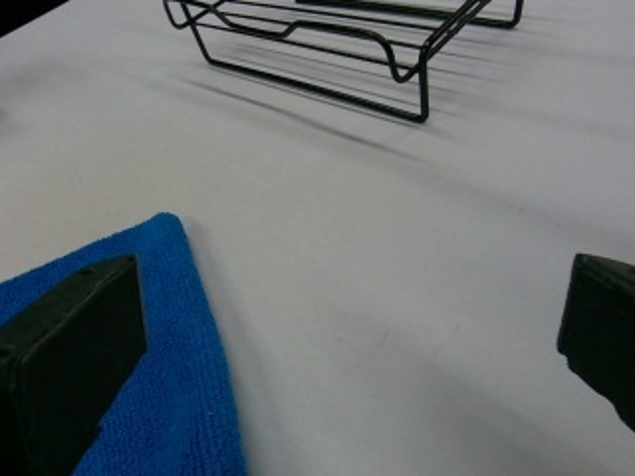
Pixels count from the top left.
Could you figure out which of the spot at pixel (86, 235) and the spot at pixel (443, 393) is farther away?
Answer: the spot at pixel (86, 235)
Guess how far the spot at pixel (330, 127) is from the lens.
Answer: 0.249 m
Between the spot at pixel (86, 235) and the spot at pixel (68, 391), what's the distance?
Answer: 0.195 m
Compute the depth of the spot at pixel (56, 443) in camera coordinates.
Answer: 0.063 m
